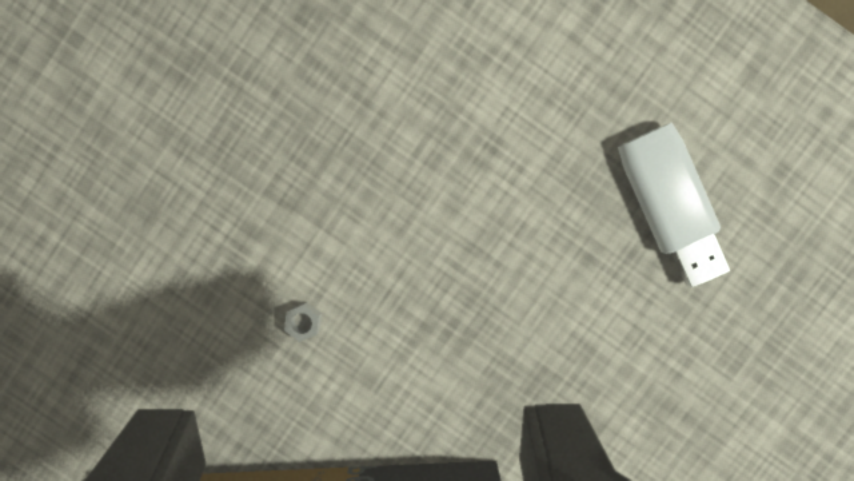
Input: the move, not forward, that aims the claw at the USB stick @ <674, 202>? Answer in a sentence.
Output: You'd go 8.2 centimetres right and 0.5 centimetres up.
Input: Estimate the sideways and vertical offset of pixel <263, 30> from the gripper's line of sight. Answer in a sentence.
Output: The offset is 3.5 centimetres left and 4.8 centimetres up.
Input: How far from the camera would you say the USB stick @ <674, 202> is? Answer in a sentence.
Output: It's about 17.9 centimetres away.
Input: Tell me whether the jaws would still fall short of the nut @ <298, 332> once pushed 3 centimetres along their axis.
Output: yes
